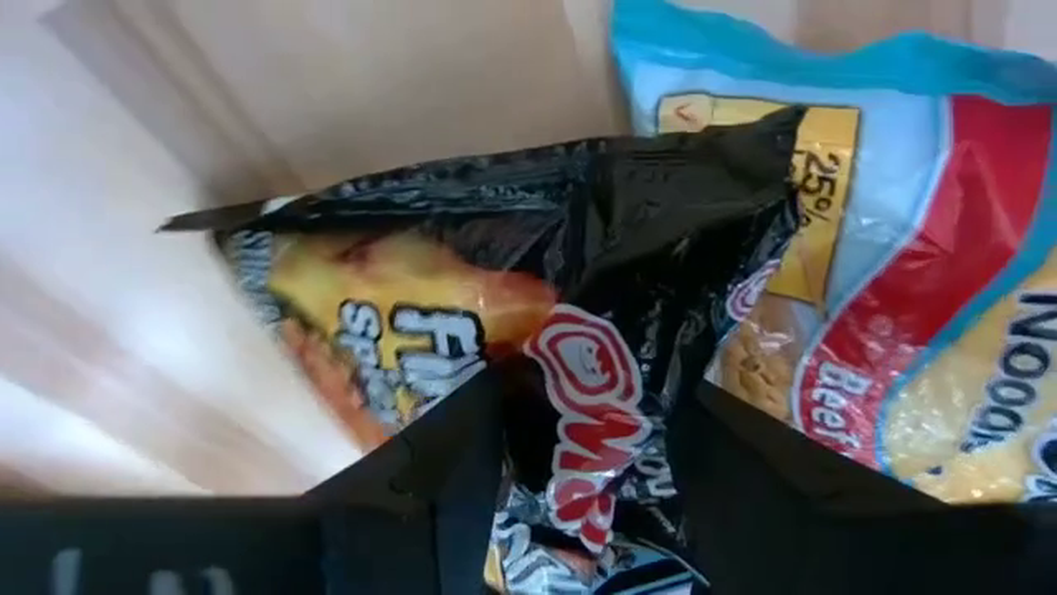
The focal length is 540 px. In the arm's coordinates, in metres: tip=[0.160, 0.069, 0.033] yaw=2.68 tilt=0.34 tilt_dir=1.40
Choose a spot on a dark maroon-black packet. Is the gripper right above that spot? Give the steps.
Dark maroon-black packet: at (496, 314)
Spot straight below the gripper: (586, 392)
Offset right in the picture ~ -0.017 m
Offset up in the picture ~ 0.024 m
Picture right, in the arm's axes = (cos(yaw), sin(yaw)) = (cos(2.68), sin(2.68)) = (-0.895, 0.445)
Picture up, in the arm's axes = (-sin(yaw), cos(yaw)) = (-0.445, -0.895)
Move = offset right * picture right + offset up * picture up = -0.017 * (-0.895, 0.445) + 0.024 * (-0.445, -0.895) = (0.005, -0.029) m
New position = tip + move = (0.160, 0.069) + (0.005, -0.029) = (0.165, 0.040) m
Length of the move = sqrt(0.005**2 + (-0.029)**2) = 0.029 m
Lined up (within 0.02 m)? 0.029 >= 0.02, so no
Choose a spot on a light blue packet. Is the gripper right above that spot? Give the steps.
Light blue packet: at (927, 296)
Spot straight below the gripper: (586, 392)
Offset right in the picture ~ 0.056 m
Offset up in the picture ~ 0.026 m
Picture right, in the arm's axes = (cos(yaw), sin(yaw)) = (cos(2.68), sin(2.68)) = (-0.895, 0.445)
Picture up, in the arm's axes = (-sin(yaw), cos(yaw)) = (-0.445, -0.895)
Move = offset right * picture right + offset up * picture up = 0.056 * (-0.895, 0.445) + 0.026 * (-0.445, -0.895) = (-0.062, 0.002) m
New position = tip + move = (0.160, 0.069) + (-0.062, 0.002) = (0.098, 0.071) m
Length of the move = sqrt((-0.062)**2 + 0.002**2) = 0.062 m
Lined up (within 0.02 m)? 0.062 >= 0.02, so no
